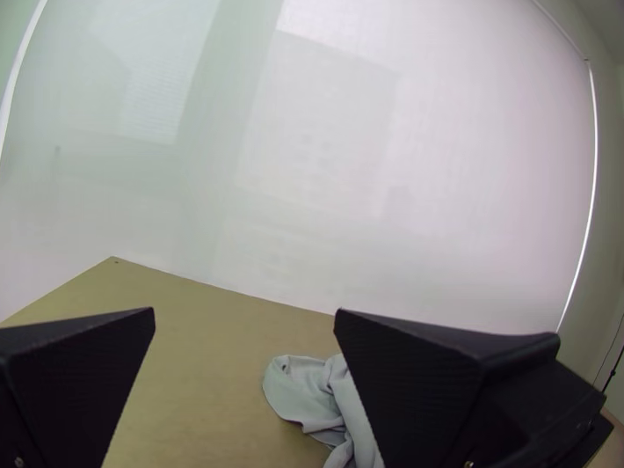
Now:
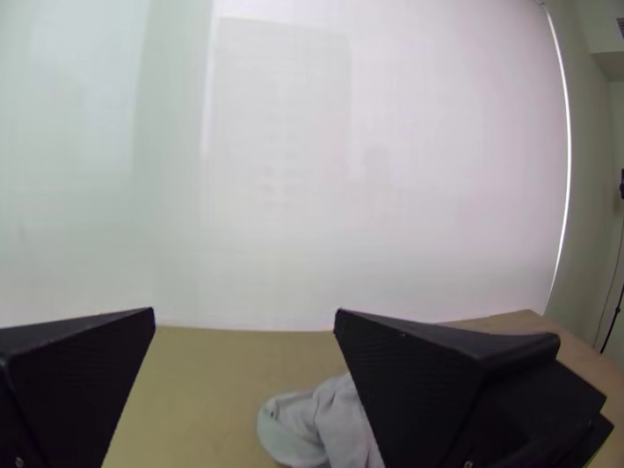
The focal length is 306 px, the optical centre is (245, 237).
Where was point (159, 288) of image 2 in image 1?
[179, 235]
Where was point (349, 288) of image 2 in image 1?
[367, 276]
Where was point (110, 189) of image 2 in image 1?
[154, 127]
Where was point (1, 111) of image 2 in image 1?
[61, 38]
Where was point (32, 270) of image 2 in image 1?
[51, 195]
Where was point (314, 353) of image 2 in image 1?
[325, 330]
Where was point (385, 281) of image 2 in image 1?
[402, 278]
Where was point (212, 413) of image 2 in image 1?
[215, 359]
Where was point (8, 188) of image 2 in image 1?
[49, 110]
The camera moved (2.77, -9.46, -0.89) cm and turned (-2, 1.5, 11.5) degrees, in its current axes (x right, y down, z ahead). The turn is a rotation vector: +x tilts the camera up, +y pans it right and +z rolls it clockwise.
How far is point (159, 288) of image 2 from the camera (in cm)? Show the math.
Match in image 1: (179, 235)
Lens distortion: small
With the camera's turn undone = (179, 235) rotated by (2, -1.5, -11.5) degrees = (170, 238)
Parallax in y = 238 - 288 = -50 px
Pixels from centre = 238 - 237 = 1 px
Depth = (focal length * move down - pixels from centre * move ahead) / parallax = (306 * (-9.46) - 1 * (-0.89)) / (-50) = (-2894.76 - (-0.89)) / (-50) = -2893.87 / (-50) = 57.9 cm
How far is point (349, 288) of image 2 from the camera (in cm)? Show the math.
Match in image 1: (367, 276)
Lens distortion: too large to triangulate
Depth by eye ~ 59.7 cm
